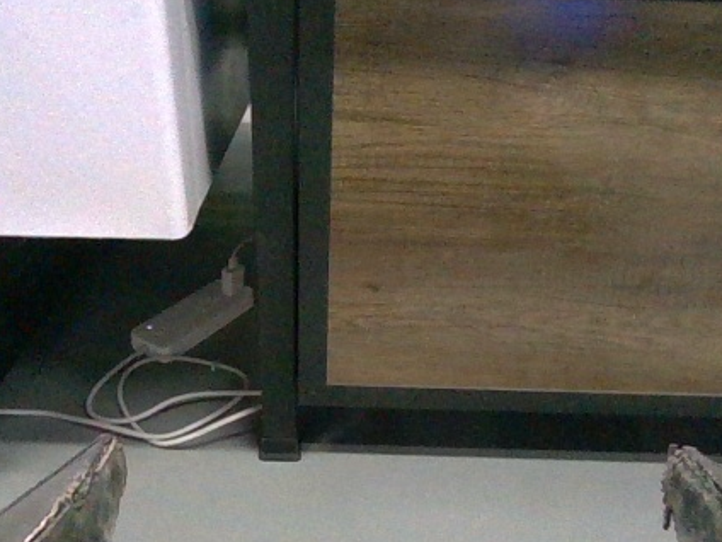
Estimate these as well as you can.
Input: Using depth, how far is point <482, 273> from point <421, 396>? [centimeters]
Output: 17.2 cm
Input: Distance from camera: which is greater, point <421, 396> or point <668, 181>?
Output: point <421, 396>
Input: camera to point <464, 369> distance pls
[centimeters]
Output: 75.2 cm
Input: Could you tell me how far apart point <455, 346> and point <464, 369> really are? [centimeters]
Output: 3.2 cm
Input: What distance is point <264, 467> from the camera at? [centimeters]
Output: 78.3 cm
